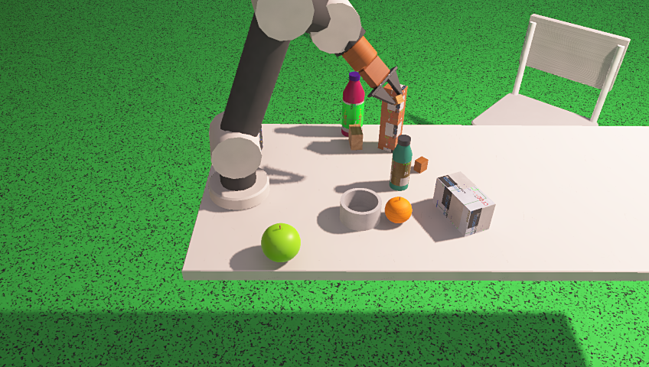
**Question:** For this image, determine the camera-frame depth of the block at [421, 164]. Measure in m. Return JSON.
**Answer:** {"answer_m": 1.30}

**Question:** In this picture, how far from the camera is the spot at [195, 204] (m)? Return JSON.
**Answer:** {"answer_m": 2.60}

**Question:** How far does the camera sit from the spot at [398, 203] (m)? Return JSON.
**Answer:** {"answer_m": 1.14}

